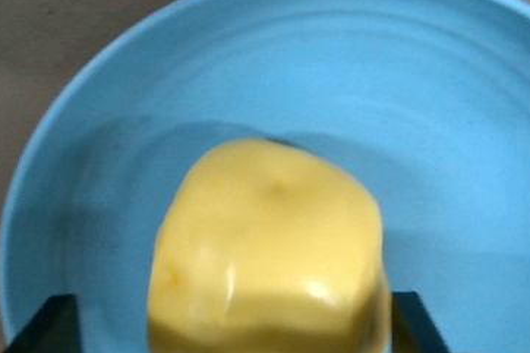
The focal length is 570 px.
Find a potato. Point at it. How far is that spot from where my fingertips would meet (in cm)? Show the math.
Where the fingertips would meet: pixel (237, 318), depth ≈ 16.4 cm
Potato: pixel (264, 293), depth ≈ 13.8 cm
Ahead = object depth - fingertip depth = 13.8 - 16.4 = -2.6 cm
Right of the fingertips ≈ 0.8 cm
Down from the fingertips ≈ -1.5 cm
Straight-line distance = √(ahead² + right² + down²) = √((-2.6)² + 0.8² + (-1.5)²) = 3.1 cm
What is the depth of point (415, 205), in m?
0.179
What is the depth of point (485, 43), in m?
0.160
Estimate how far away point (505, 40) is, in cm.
15.8
